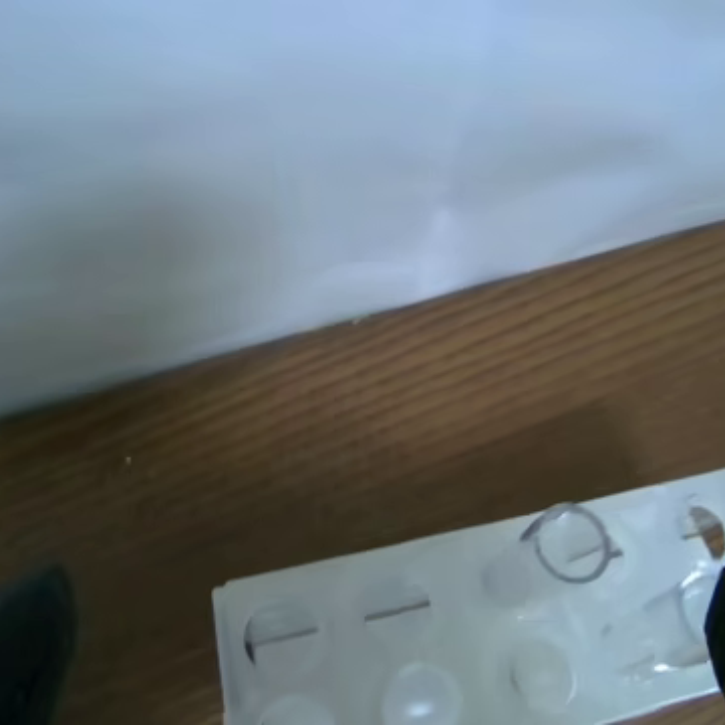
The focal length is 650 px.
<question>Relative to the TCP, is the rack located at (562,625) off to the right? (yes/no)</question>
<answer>yes</answer>
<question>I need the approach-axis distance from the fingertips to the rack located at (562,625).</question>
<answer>about 5.0 centimeters</answer>
